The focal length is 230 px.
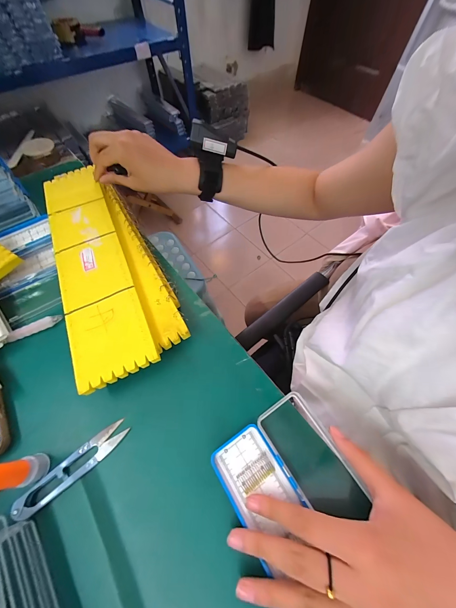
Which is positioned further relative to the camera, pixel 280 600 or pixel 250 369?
pixel 250 369

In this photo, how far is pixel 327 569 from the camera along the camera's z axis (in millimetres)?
172

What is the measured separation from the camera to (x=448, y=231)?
0.538 ft

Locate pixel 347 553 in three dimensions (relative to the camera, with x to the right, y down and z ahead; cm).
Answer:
(8.6, 17.8, 17.4)

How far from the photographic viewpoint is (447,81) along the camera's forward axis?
15.1 centimetres

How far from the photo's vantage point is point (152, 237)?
72.7 cm

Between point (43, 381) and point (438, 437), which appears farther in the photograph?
point (43, 381)

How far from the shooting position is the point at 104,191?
0.377 metres

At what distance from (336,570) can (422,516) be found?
0.260 feet

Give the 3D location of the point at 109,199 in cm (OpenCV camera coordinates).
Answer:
(-18.7, -16.6, 36.7)

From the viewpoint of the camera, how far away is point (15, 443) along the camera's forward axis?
9.66 inches

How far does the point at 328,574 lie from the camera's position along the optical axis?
0.558 ft

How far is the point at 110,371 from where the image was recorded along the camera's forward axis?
23.9 cm

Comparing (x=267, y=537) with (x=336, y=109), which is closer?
(x=267, y=537)

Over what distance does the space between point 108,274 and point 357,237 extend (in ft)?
1.506

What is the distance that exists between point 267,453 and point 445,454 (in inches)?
5.68

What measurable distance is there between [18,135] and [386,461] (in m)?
1.997

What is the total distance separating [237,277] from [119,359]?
3.136 ft

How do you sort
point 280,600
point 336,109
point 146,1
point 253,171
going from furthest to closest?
point 336,109
point 146,1
point 253,171
point 280,600

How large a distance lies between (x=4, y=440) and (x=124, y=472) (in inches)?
4.83

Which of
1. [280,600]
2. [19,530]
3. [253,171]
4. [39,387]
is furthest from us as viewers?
[253,171]

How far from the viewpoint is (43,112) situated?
1.266m

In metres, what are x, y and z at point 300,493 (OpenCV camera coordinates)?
(0.064, 0.166, 0.213)
